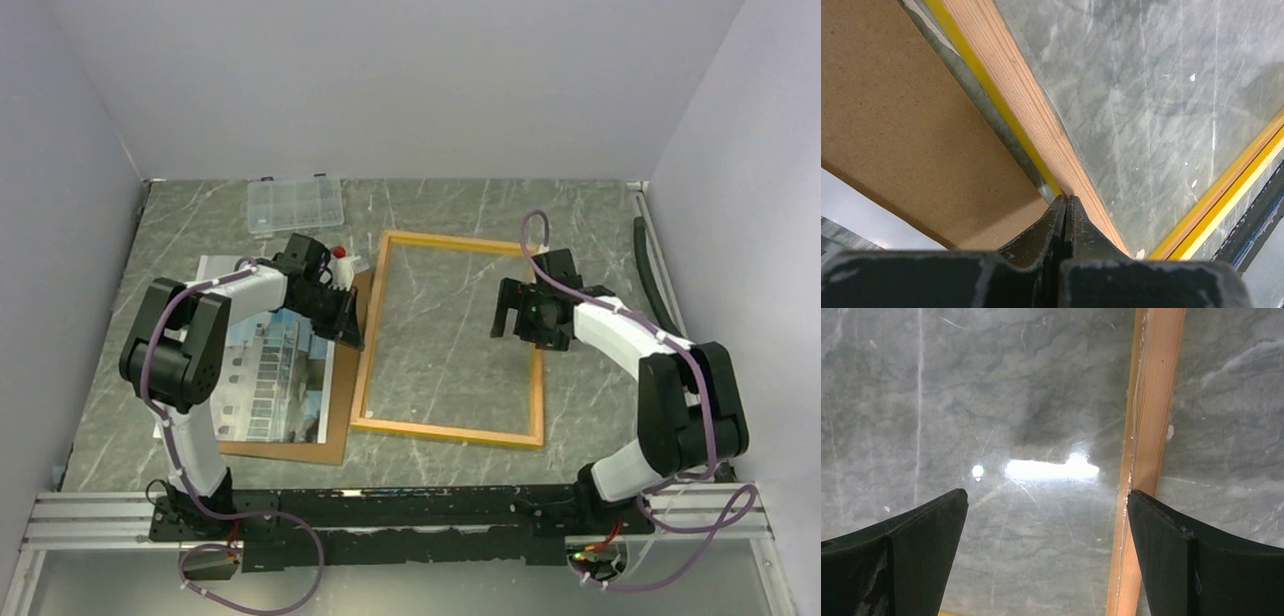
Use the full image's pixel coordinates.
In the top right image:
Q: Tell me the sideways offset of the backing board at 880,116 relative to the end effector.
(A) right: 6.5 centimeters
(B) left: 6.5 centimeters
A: (B) left: 6.5 centimeters
